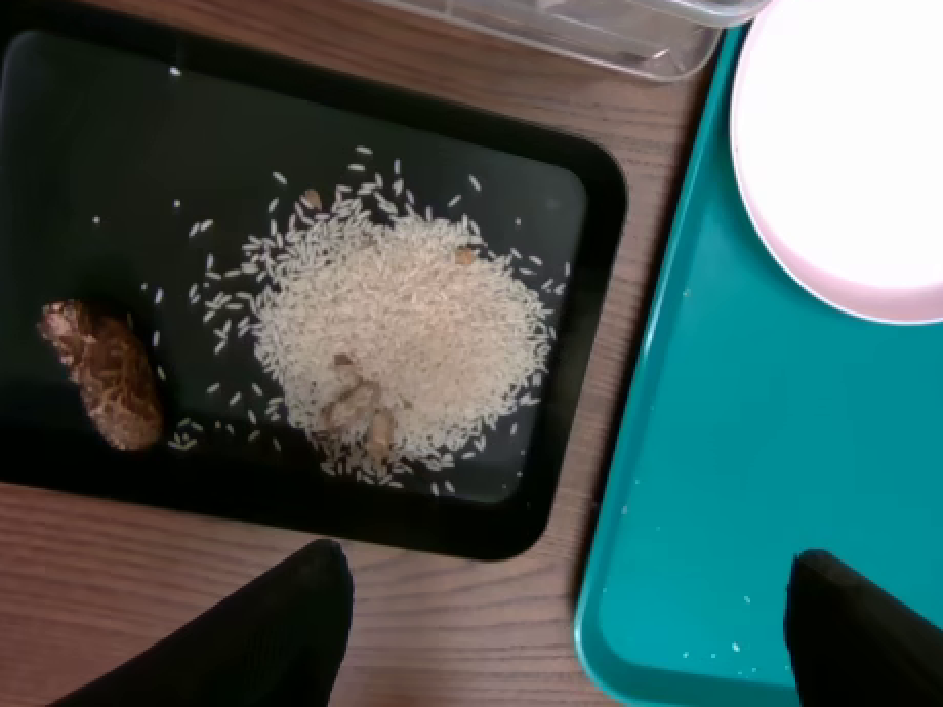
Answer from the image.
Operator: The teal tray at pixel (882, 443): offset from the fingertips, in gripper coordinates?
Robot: It's 16.4 centimeters right, 13.1 centimeters down and 22.1 centimeters forward.
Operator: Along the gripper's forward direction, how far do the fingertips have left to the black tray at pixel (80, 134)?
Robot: Approximately 21.4 centimeters.
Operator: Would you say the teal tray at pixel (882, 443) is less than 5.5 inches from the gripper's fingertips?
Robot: No
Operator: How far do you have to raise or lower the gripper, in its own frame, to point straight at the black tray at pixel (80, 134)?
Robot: Go 2.8 centimeters up.
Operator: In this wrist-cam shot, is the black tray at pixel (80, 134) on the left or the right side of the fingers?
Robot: It's left for the black tray at pixel (80, 134).
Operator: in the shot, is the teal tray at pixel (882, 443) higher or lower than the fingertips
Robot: In the shot, the teal tray at pixel (882, 443) appears higher than the fingertips.
